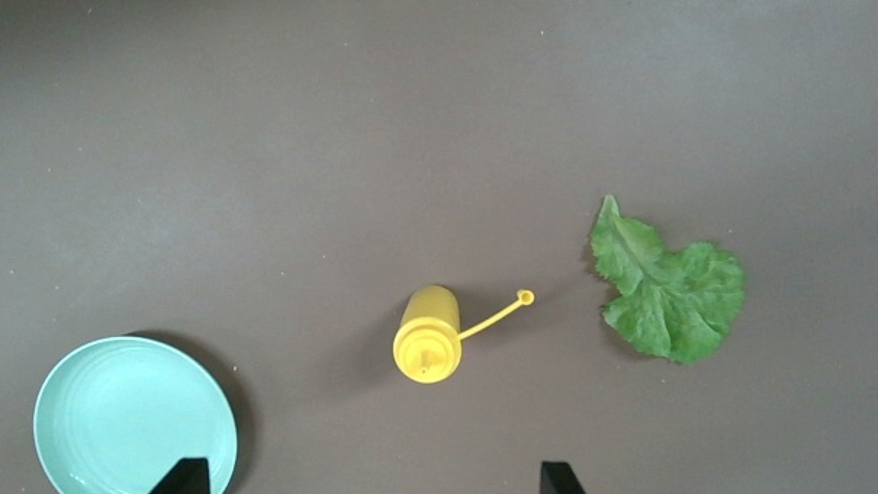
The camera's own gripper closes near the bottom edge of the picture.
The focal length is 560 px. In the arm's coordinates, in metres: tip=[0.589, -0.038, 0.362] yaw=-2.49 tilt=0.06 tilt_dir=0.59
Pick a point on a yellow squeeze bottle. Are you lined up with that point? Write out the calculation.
Yellow squeeze bottle: at (428, 340)
Going straight down, the gripper lands at: (419, 314)
Offset right in the picture ≈ 0.008 m
Offset up in the picture ≈ -0.012 m
Picture right, in the arm's axes = (cos(yaw), sin(yaw)) = (cos(-2.49), sin(-2.49)) = (-0.795, -0.606)
Picture up, in the arm's axes = (-sin(yaw), cos(yaw)) = (0.606, -0.795)
Move = offset right × picture right + offset up × picture up = 0.008 × (-0.795, -0.606) + (-0.012) × (0.606, -0.795) = (-0.014, 0.005) m
New position = tip + move = (0.589, -0.038) + (-0.014, 0.005) = (0.575, -0.033) m
Length of the move = √((-0.014)² + 0.005²) = 0.015 m
Lined up (within 0.02 m)? 0.015 < 0.02, so yes
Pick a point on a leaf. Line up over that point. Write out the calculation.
Leaf: at (677, 307)
Going straight down, the gripper lands at: (419, 314)
Offset right in the picture ≈ 0.228 m
Offset up in the picture ≈ -0.017 m
Picture right, in the arm's axes = (cos(yaw), sin(yaw)) = (cos(-2.49), sin(-2.49)) = (-0.795, -0.606)
Picture up, in the arm's axes = (-sin(yaw), cos(yaw)) = (0.606, -0.795)
Move = offset right × picture right + offset up × picture up = 0.228 × (-0.795, -0.606) + (-0.017) × (0.606, -0.795) = (-0.192, -0.125) m
New position = tip + move = (0.589, -0.038) + (-0.192, -0.125) = (0.397, -0.163) m
Length of the move = √((-0.192)² + (-0.125)²) = 0.229 m
Lined up to begin with (within 0.02 m)? 0.229 ≥ 0.02, so no
